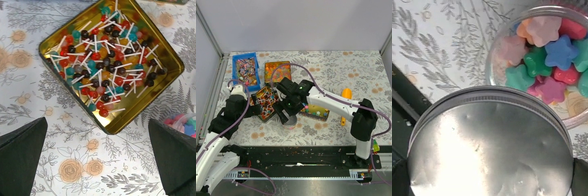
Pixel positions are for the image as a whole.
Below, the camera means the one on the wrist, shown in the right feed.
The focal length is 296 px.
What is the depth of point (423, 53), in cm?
27.4
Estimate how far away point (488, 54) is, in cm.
25.2
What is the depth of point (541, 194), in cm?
14.2
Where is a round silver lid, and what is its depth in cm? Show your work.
Position in the image: (490, 160)
Edges: (407, 160), (573, 160)
Span in pixels = 573 - 407 = 166 px
Real span ~ 7.7 cm
Distance = focal length * real span / span in pixels = 296 * 7.7 / 166 = 13.7 cm
